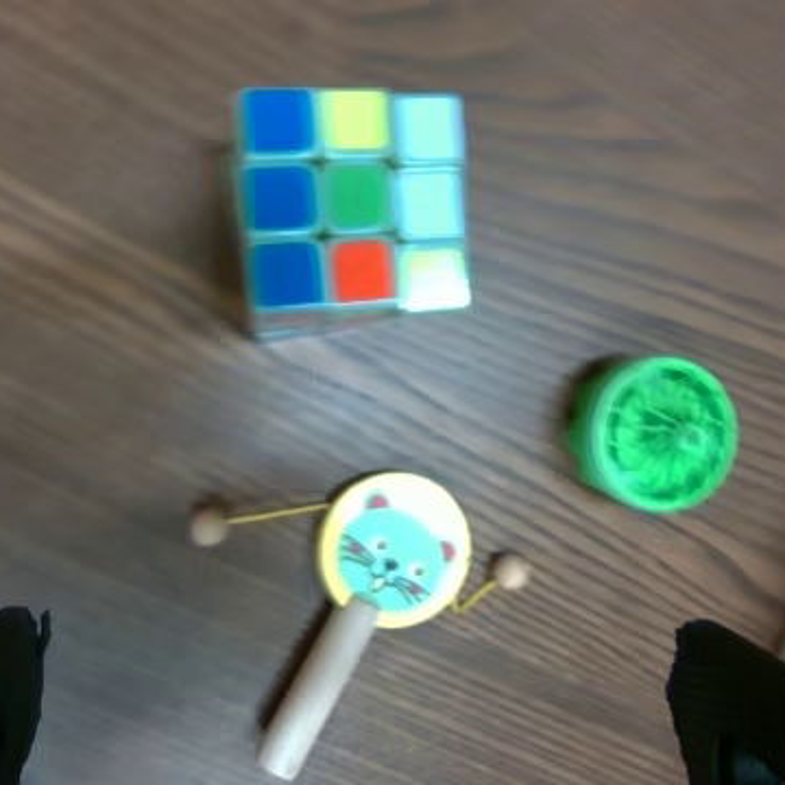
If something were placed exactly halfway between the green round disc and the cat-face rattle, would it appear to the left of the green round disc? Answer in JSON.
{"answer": "yes"}
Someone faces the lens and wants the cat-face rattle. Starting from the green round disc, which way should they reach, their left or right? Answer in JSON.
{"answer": "right"}
